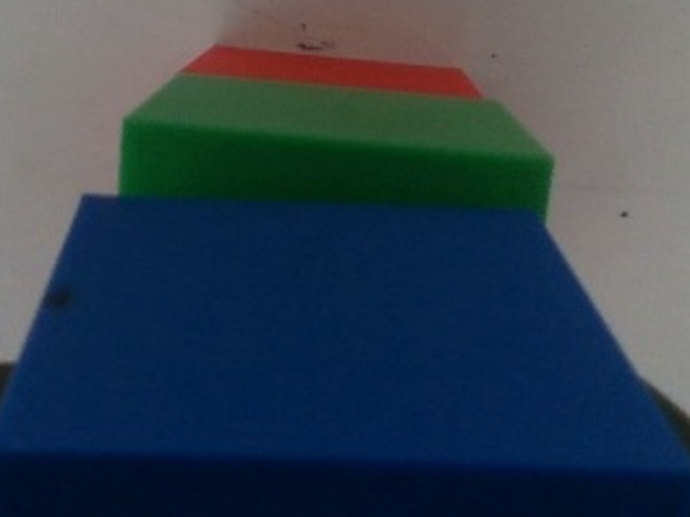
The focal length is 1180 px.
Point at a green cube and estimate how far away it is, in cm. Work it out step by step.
Location: (254, 139)
Edges: (125, 132), (550, 154)
Size in pixels = √((550 - 125)² + (154 - 132)²) = 426 px
Actual size ≈ 5.5 cm
Depth = focal length × actual size / size in pixels = 1180 × 5.5 / 426 = 15.2 cm
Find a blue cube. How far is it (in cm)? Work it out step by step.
Location: (330, 416)
Edges: (3, 402), (652, 402)
Size in pixels = 652 - 3 = 649 px
Actual size ≈ 5.5 cm
Depth = focal length × actual size / size in pixels = 1180 × 5.5 / 649 = 10.0 cm
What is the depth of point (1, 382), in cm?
11.1
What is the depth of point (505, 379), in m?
0.101
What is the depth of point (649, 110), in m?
0.226
